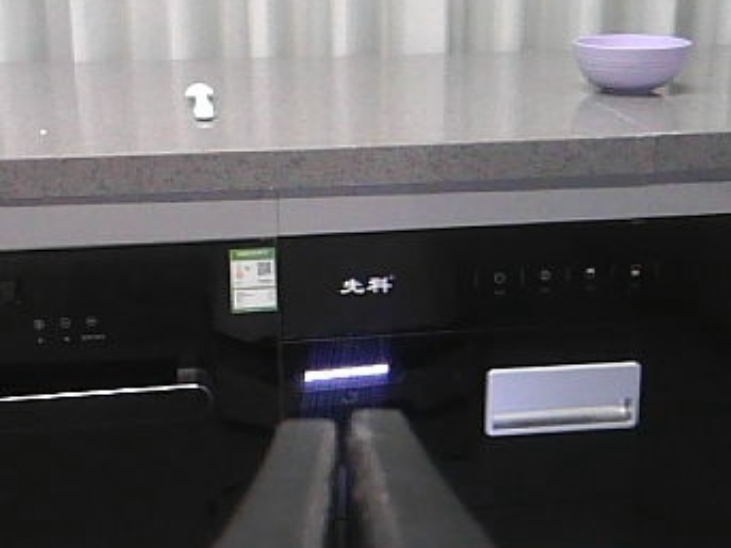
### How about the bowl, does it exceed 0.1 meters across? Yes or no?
No.

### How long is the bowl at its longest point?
0.11 meters.

